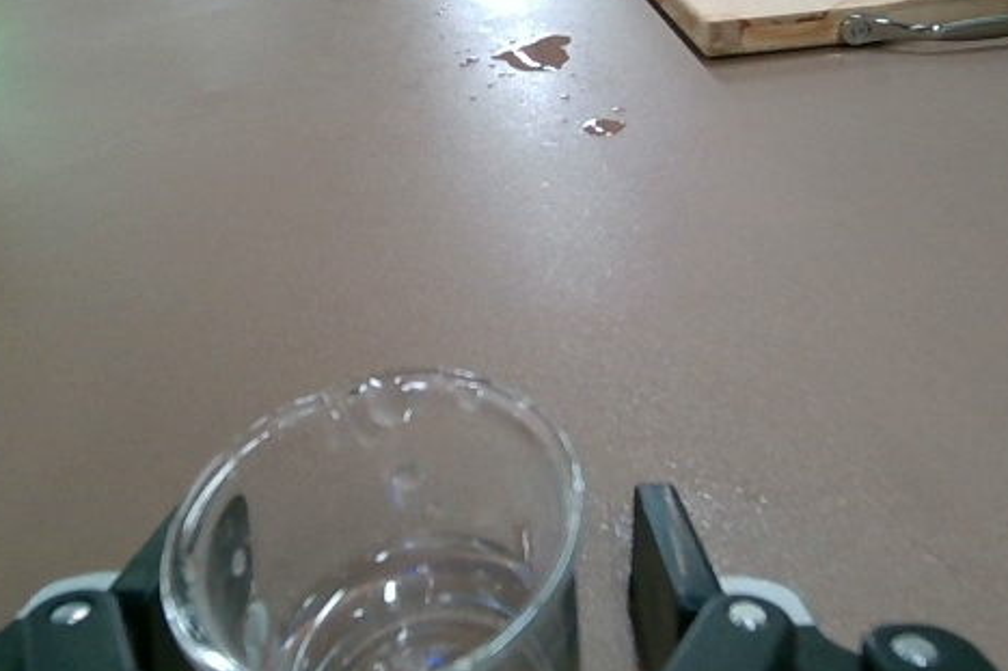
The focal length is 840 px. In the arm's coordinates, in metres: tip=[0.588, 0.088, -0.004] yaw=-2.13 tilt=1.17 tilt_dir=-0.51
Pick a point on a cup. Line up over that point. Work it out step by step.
Cup: at (370, 555)
Spot straight below the gripper: (440, 526)
Gap right in the picture ≈ -0.007 m
Gap up in the picture ≈ -0.024 m
Picture right, in the arm's axes = (cos(yaw), sin(yaw)) = (cos(-2.13), sin(-2.13)) = (-0.531, -0.848)
Picture up, in the arm's axes = (-sin(yaw), cos(yaw)) = (0.848, -0.531)
Move = gap right · picture right + gap up · picture up = -0.007 · (-0.531, -0.848) + (-0.024) · (0.848, -0.531) = (-0.017, 0.019) m
Target = tip + move = (0.588, 0.088) + (-0.017, 0.019) = (0.571, 0.107) m
Length of the move = √((-0.017)² + 0.019²) = 0.025 m
Already lined up (within 0.02 m)? 0.025 ≥ 0.02, so no
